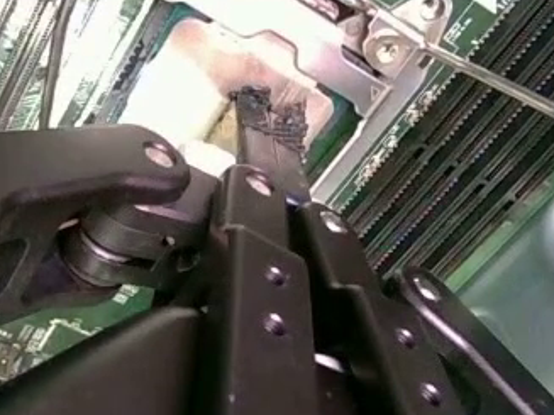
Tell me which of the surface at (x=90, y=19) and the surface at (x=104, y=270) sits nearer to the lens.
The surface at (x=104, y=270).
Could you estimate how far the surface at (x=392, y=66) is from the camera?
Approximately 157 mm.
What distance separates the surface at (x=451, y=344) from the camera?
Approximately 113 mm.
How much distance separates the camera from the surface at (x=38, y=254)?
Approximately 97 mm.
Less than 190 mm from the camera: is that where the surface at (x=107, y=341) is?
Yes.
